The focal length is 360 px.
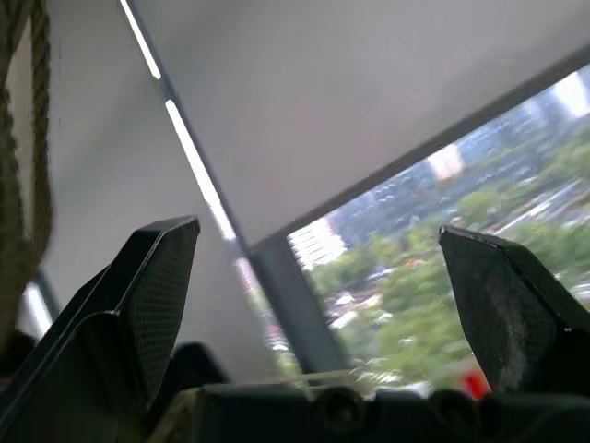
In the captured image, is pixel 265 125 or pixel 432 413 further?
pixel 265 125

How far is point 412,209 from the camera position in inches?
30.74

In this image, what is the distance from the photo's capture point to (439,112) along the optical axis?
2.385ft

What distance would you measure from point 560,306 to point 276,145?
2.829 ft

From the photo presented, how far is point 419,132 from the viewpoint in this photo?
0.746 meters

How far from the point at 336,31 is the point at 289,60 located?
0.125 meters

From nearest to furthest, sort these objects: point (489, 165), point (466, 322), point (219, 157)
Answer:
1. point (466, 322)
2. point (489, 165)
3. point (219, 157)

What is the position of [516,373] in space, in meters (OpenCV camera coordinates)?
(0.042, 0.029, 0.069)

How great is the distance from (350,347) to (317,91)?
615 millimetres

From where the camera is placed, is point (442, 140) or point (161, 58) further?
point (161, 58)

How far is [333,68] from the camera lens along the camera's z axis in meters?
0.812

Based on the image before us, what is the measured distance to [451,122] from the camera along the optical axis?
0.716m

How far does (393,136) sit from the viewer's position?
77.6 cm

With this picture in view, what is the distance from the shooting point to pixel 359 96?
2.611 feet

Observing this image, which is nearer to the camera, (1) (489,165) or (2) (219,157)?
(1) (489,165)

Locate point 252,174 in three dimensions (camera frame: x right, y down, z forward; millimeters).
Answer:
(-117, -121, 935)

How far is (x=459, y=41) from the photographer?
69.4cm

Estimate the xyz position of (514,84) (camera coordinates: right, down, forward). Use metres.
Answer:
(0.397, -0.251, 0.654)

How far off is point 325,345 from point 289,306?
134mm

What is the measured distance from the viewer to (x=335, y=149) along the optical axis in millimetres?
834

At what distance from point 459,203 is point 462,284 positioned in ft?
2.316

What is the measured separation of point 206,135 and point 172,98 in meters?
0.159

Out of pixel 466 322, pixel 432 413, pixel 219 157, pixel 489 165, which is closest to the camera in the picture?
pixel 432 413
